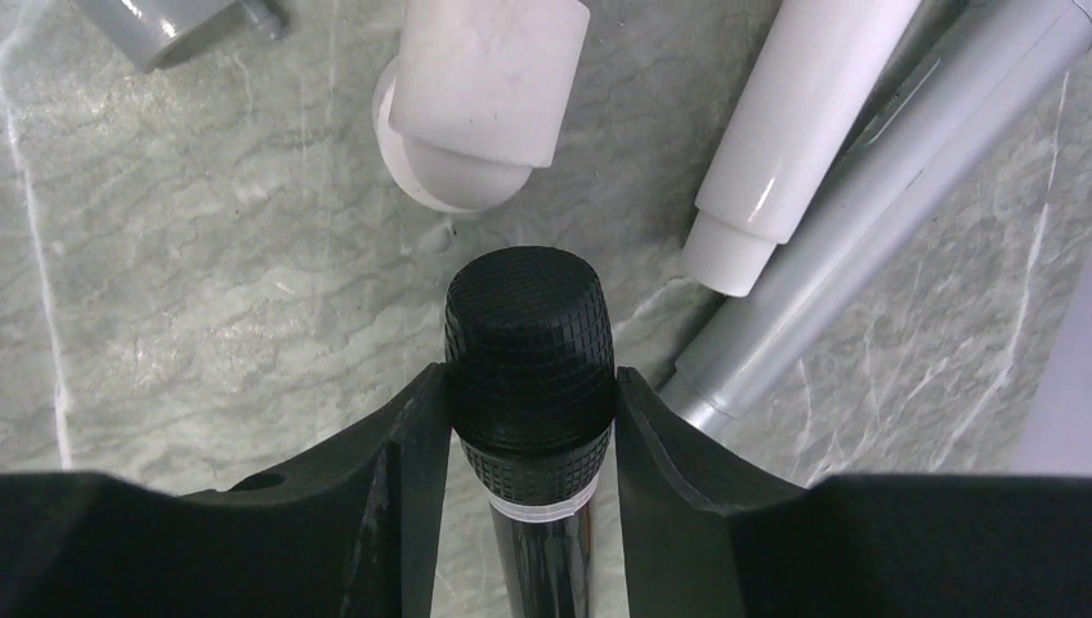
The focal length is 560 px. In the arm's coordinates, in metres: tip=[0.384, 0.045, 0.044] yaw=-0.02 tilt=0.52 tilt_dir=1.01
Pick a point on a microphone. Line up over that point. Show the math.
Microphone: pixel (528, 350)
Spot straight below the gripper: (534, 376)
Error right in the image ≈ -0.006 m
Error up in the image ≈ 0.019 m
Image right, in the arm's axes = (cos(yaw), sin(yaw)) = (cos(-0.02), sin(-0.02)) = (1.000, -0.020)
Image up, in the arm's axes = (-sin(yaw), cos(yaw)) = (0.020, 1.000)
Move = error right · image right + error up · image up = -0.006 · (1.000, -0.020) + 0.019 · (0.020, 1.000) = (-0.006, 0.019) m
Goal = tip + move = (0.384, 0.045) + (-0.006, 0.019) = (0.378, 0.064) m
Length of the move = √((-0.006)² + 0.019²) = 0.01992 m
Lined up before moving (within 0.02 m)? 0.01992 < 0.02, so yes
